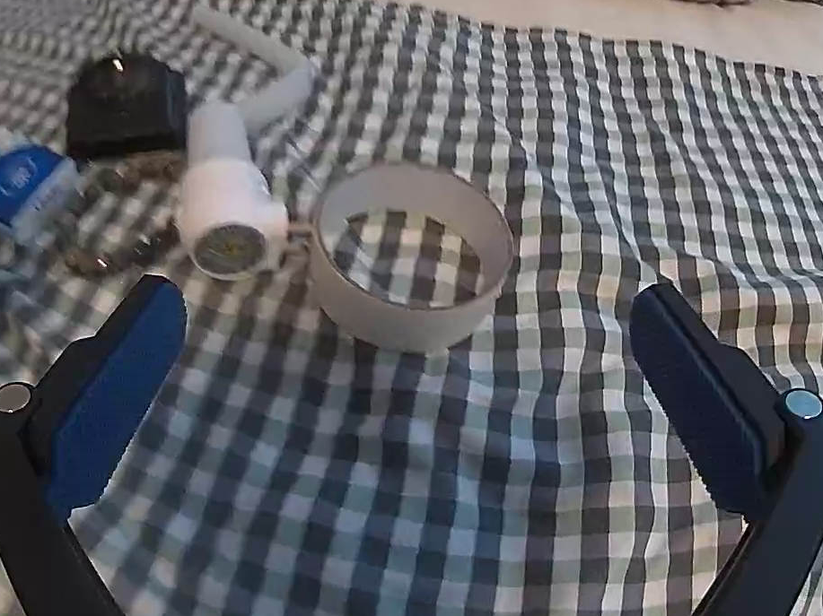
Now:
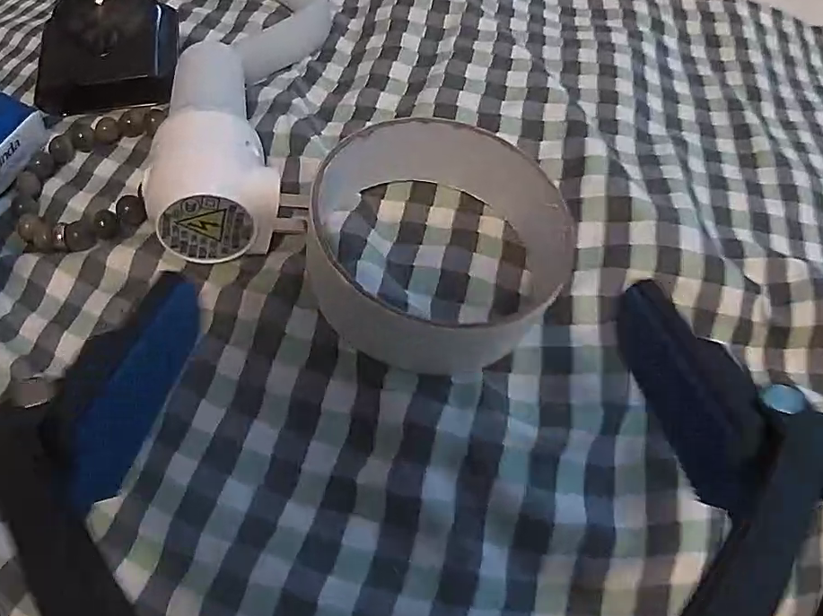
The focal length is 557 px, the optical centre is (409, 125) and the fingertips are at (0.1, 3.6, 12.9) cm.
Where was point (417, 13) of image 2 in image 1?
[385, 72]
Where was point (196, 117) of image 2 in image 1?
[215, 165]
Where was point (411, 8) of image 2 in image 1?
[380, 68]
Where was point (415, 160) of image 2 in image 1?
[389, 194]
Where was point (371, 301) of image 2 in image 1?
[363, 293]
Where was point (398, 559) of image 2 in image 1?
[394, 492]
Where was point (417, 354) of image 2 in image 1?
[399, 335]
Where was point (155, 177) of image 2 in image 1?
[186, 213]
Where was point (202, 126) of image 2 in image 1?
[220, 172]
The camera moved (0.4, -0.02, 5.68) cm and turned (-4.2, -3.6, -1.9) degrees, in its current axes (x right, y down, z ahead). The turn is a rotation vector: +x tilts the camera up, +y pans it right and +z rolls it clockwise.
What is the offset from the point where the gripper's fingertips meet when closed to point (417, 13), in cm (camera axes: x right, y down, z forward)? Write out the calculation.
Match in image 1: (385, 72)
Lens distortion: too large to triangulate
Depth by eye: about 28.7 cm
Right of the camera: about 0.5 cm
Down from the camera: about -5.9 cm
From the fingertips = (right, down, depth) - fingertips = (0.5, -5.9, 28.7) - (0.1, 3.6, 12.9) = (0.4, -9.5, 15.8) cm
Between the fingers? no
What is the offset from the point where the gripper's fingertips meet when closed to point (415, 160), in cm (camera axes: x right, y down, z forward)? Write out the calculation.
Match in image 1: (389, 194)
Lens distortion: small
With the camera's turn undone = (389, 194) rotated by (4.2, 3.6, 1.9) degrees = (422, 153)
Shift in x = 422 - 415 = 7 px, too small to triangulate
Depth by eye: about 20.1 cm
Right of the camera = (x - centre x) * depth / focal length = (415 - 409) * 20.1 / 557 = 0.2 cm
Down from the camera = (y - centre y) * depth / focal length = (160 - 125) * 20.1 / 557 = 1.3 cm
From the fingertips = (right, down, depth) - fingertips = (0.2, 1.3, 20.1) - (0.1, 3.6, 12.9) = (0.1, -2.3, 7.2) cm
Between the fingers? no
